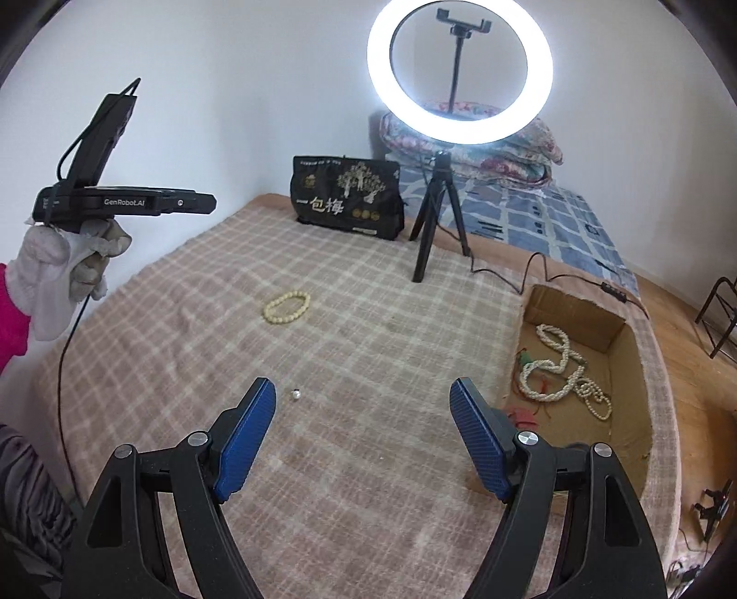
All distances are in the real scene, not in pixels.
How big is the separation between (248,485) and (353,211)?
0.474 m

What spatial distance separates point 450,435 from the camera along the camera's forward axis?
0.236 m

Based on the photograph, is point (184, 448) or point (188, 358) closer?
point (184, 448)

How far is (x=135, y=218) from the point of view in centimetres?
41.0

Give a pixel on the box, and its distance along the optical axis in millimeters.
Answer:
[576,311], 299 millimeters

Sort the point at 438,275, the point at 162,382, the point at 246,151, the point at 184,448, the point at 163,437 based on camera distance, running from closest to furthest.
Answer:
1. the point at 184,448
2. the point at 163,437
3. the point at 162,382
4. the point at 438,275
5. the point at 246,151

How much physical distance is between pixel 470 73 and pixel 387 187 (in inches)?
48.44

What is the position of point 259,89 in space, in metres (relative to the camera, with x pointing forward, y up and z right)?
(0.527, 0.549, -0.260)

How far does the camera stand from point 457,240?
52.7cm

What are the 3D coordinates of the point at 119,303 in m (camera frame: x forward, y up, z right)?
(0.380, 0.005, -0.445)

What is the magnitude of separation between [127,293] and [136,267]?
80 mm

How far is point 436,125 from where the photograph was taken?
33.0 cm

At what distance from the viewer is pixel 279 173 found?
72.5cm

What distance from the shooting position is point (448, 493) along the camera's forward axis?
0.193 m

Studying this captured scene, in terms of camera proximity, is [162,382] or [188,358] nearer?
[162,382]

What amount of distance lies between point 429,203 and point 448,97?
1.262m

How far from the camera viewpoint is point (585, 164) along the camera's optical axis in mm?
997

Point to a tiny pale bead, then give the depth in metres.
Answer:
(296, 394), 0.270 metres

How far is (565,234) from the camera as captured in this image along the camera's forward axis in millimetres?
633
